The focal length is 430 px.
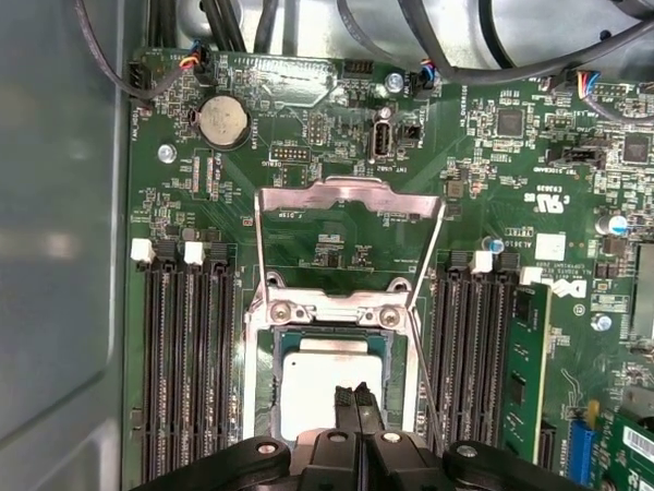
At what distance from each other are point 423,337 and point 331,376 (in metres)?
0.044

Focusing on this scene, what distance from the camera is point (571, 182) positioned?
19.1 cm

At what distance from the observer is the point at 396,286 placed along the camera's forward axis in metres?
0.190

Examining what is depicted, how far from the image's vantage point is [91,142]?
15.8cm

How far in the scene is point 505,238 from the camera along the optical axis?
0.191 metres

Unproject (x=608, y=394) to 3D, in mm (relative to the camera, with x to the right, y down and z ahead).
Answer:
(131, 69, 196)

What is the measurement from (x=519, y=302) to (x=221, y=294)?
12.6 cm

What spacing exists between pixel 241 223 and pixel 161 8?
4.15 inches

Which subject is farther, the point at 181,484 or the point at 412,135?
the point at 412,135

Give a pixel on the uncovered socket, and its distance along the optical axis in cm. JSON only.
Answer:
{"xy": [310, 312], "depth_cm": 18.2}

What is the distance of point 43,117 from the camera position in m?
0.130

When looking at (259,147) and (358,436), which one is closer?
(358,436)

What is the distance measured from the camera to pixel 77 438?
156 millimetres

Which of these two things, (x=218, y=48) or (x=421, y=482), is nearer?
(x=421, y=482)

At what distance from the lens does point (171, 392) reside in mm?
186

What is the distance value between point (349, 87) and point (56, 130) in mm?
112

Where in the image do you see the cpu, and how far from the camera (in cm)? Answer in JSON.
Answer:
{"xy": [310, 391], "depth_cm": 18.2}

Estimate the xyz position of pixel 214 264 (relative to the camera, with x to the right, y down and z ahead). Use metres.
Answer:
(-0.046, 0.008, 0.175)

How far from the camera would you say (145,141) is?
184 mm
